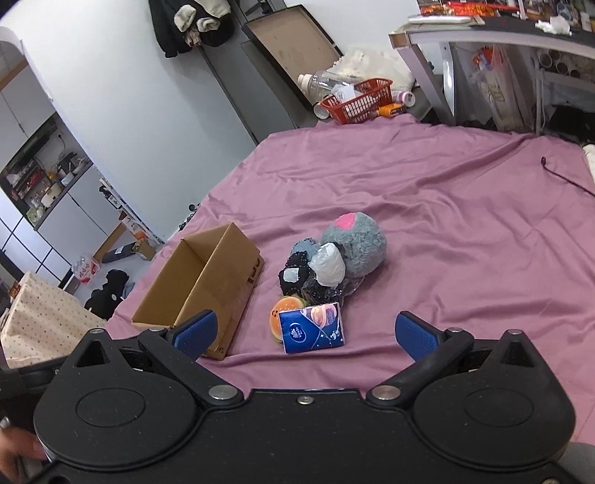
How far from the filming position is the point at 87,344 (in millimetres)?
64

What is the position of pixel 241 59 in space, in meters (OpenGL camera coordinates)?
(-0.363, 1.051, -1.287)

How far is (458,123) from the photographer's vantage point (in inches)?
30.30

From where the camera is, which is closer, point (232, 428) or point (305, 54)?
point (232, 428)

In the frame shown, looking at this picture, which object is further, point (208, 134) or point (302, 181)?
point (208, 134)

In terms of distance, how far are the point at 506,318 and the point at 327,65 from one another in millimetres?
1086

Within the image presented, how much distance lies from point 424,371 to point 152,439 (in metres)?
0.067

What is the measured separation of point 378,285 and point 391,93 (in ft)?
2.061

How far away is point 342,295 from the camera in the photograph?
336mm

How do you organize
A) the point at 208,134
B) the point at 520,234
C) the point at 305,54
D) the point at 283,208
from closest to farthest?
the point at 520,234 → the point at 283,208 → the point at 305,54 → the point at 208,134

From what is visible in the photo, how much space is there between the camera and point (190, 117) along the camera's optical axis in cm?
146.9

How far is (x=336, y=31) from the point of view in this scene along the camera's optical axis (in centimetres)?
89.8

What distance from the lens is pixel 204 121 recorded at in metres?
1.550

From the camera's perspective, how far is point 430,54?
76.5cm

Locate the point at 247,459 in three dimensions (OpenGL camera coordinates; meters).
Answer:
(-0.010, -0.037, -0.037)

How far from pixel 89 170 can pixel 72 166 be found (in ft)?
0.748

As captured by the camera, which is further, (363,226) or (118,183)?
(118,183)

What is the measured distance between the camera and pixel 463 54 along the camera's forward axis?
26.58 inches

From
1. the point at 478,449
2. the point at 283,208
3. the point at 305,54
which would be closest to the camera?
the point at 478,449

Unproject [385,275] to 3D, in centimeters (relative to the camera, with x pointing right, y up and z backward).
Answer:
(10.5, -3.9, -35.4)

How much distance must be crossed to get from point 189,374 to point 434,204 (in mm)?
405

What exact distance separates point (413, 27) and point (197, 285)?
0.659m

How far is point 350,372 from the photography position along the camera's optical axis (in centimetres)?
28.9
